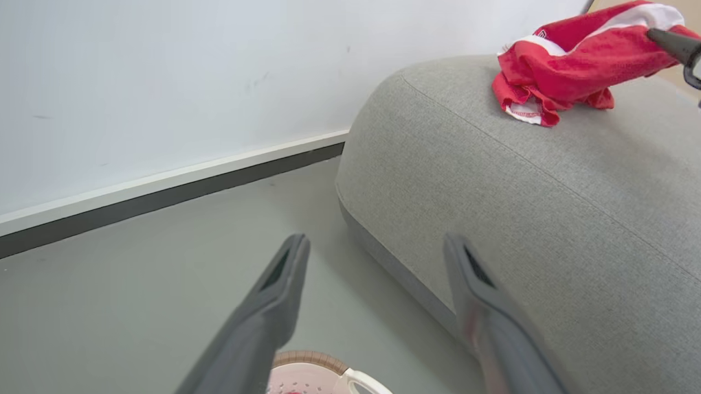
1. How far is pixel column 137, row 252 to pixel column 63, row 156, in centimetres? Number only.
16.4
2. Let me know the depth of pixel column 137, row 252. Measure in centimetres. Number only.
52.0
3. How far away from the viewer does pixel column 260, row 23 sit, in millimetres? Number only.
516
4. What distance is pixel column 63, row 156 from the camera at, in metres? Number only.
0.446
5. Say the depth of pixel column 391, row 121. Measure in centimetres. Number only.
44.1
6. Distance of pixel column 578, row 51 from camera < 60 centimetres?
yes
